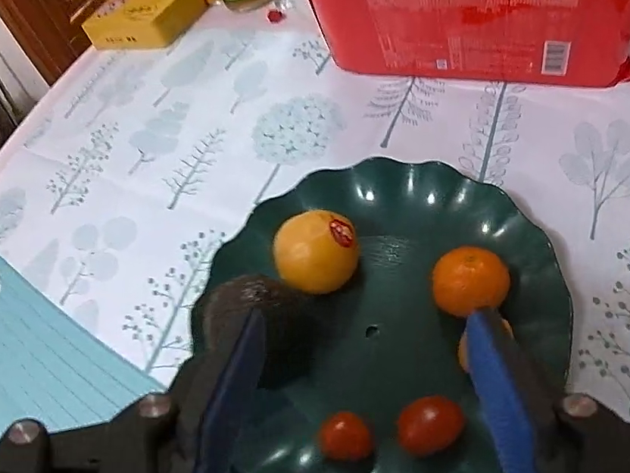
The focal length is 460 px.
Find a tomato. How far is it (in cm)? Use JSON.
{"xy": [431, 423], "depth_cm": 22.2}
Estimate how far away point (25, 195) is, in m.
0.445
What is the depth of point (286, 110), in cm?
42.9
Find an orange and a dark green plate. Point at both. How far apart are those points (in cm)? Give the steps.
Orange: pixel (318, 242), depth ≈ 27.9 cm
Dark green plate: pixel (382, 352), depth ≈ 27.5 cm
Difference across the image ≈ 7.9 cm
Depth difference = 27.9 − 27.5 = 0.4 cm
Total distance = √(difference across the image² + depth difference²) = √(7.9² + 0.4²) = 7.9 cm
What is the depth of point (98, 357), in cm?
31.1
